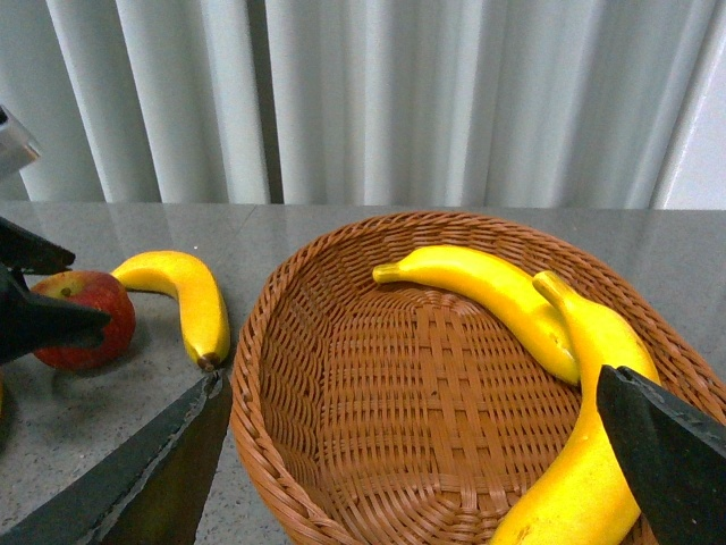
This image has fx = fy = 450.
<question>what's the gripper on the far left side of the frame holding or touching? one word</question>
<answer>Apple</answer>
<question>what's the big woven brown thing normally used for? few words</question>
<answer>holding or carrying items</answer>
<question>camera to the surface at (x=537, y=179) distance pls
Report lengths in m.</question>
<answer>0.62 m</answer>
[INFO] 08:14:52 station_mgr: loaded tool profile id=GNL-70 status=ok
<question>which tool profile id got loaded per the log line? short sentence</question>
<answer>The loaded tool profile id is GNL-70.</answer>
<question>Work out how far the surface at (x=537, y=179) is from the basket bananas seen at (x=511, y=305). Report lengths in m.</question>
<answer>0.36 m</answer>
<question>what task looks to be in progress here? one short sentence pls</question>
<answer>Fruit is being sorted between the table and a wicker container.</answer>
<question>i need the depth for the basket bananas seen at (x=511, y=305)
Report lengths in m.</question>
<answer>0.33 m</answer>
